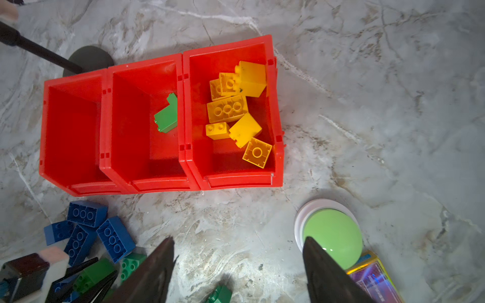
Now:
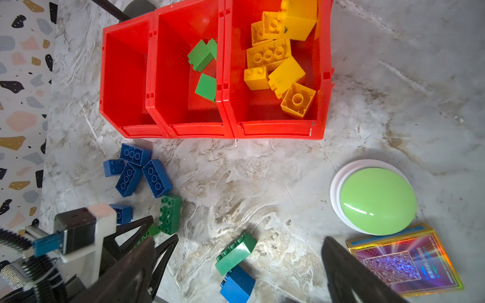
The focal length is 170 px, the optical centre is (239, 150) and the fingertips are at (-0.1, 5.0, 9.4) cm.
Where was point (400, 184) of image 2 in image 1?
[348, 221]
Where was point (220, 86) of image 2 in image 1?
[182, 146]
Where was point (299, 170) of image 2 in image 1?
[265, 214]
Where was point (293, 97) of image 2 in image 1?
[252, 150]
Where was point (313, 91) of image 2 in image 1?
[269, 146]
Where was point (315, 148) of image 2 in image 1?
[277, 192]
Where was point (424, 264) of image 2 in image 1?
[375, 290]
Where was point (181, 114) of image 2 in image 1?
[142, 168]
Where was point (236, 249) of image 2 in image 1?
out of view
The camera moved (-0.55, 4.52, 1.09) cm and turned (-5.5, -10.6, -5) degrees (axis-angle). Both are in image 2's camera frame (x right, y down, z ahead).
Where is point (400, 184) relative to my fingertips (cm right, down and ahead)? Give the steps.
In image 1: (348, 221)
Lens distortion: small, but non-square pixels can throw off triangulation
Estimated depth ≈ 18.4 cm
Right of the camera ≈ 17.5 cm
Down from the camera ≈ 3.5 cm
Offset = (right, down, depth) - fingertips = (17.5, 3.5, 18.4) - (-0.1, 5.0, 9.4) = (17.6, -1.5, 9.0) cm
Between the fingers? no
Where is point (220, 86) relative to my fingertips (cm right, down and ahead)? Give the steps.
In image 1: (182, 146)
Lens distortion: small, but non-square pixels can throw off triangulation
Estimated depth ≈ 21.5 cm
Right of the camera ≈ -2.4 cm
Down from the camera ≈ -7.6 cm
Offset = (right, down, depth) - fingertips = (-2.4, -7.6, 21.5) - (-0.1, 5.0, 9.4) = (-2.3, -12.6, 12.1) cm
Between the fingers? no
